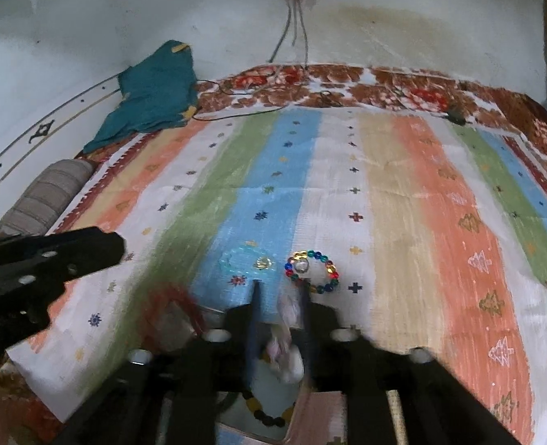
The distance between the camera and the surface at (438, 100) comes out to 64.6 cm.
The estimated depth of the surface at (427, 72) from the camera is 73.5 cm.
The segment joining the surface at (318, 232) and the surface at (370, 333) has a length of 15.8 cm.
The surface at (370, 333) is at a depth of 22.4 cm.
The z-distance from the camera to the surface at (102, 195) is 52.3 cm.
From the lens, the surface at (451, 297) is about 23.4 cm away.
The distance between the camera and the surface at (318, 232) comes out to 34.2 cm.
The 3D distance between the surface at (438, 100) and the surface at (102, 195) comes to 105.5 cm.
